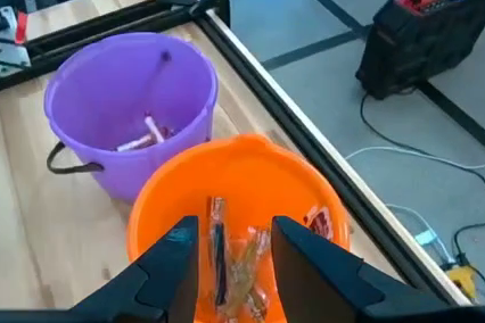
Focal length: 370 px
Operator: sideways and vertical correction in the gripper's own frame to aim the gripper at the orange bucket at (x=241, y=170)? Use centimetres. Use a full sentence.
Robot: The sideways and vertical offset from the gripper's axis to the orange bucket at (x=241, y=170) is 2.0 centimeters to the right and 6.2 centimeters down.
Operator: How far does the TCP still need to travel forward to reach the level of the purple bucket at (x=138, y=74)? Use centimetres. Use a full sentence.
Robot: Along where the gripper points, the separation between its tips and the purple bucket at (x=138, y=74) is 37.7 centimeters.
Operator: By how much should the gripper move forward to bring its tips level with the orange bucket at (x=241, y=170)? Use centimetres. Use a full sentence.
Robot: In the pointing direction, the distance still to close between the jaws and the orange bucket at (x=241, y=170) is 22.6 centimeters.
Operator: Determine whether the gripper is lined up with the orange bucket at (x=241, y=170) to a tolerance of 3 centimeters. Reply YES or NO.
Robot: NO
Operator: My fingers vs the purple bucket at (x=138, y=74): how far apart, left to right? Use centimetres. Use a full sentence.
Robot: The side-to-side move that centers the gripper on the purple bucket at (x=138, y=74) is 9.9 centimeters to the left.
